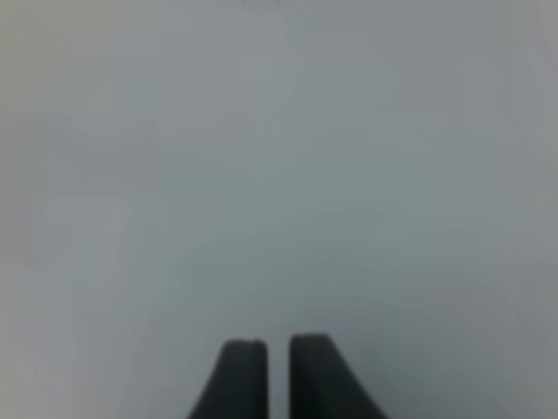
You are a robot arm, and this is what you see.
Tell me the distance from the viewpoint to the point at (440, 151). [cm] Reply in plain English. 35.6 centimeters.
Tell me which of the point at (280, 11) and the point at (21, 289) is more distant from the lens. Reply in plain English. Probably the point at (280, 11).
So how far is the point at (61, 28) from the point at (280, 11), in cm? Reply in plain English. It's about 9.8 centimeters.
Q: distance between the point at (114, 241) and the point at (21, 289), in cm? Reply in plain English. They're about 4.0 centimeters apart.
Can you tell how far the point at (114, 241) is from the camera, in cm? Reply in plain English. About 31.7 centimeters from the camera.
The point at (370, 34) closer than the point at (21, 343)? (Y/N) N
